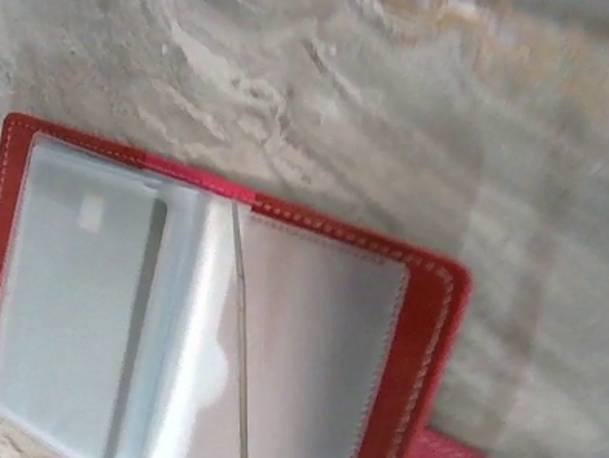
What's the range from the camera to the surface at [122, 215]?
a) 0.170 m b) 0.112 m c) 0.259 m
a
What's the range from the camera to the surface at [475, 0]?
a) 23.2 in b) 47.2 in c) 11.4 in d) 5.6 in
d
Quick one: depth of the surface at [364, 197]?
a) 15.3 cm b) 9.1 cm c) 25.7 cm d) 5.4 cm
a
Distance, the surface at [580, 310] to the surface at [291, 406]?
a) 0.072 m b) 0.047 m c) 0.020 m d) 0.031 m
a
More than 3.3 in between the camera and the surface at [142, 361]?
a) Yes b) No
a
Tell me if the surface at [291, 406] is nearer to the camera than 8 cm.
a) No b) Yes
a
